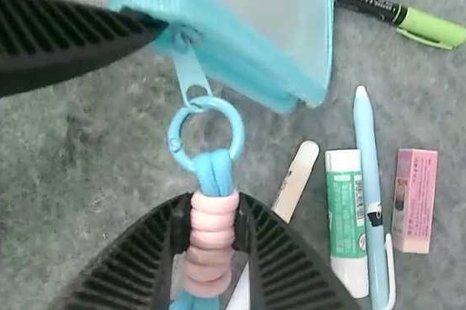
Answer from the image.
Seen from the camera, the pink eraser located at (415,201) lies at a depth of 220 millimetres.
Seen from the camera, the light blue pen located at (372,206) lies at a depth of 219 millimetres.
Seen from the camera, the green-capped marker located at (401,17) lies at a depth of 231 millimetres.
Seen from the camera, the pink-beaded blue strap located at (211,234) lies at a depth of 123 millimetres.
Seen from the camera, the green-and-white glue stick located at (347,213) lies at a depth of 211 millimetres.
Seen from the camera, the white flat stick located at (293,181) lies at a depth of 219 millimetres.
